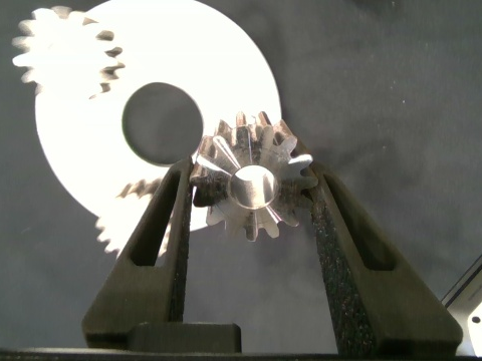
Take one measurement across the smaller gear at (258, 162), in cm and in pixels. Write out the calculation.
Real size: about 3.9 cm
Edges: (235, 232), (271, 124)
Apparent size = sqrt((271 - 235)^2 + (232 - 124)^2) = 114 px
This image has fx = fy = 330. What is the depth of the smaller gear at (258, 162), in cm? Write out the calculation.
Depth = focal length * real size / apparent size = 330 * 3.9 / 114 = 11.3 cm
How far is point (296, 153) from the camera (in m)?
0.109
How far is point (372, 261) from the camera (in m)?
0.085
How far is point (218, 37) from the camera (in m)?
0.173
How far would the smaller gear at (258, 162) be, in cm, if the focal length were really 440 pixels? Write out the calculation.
Depth = focal length * real size / apparent size = 440 * 3.9 / 114 = 15.1 cm
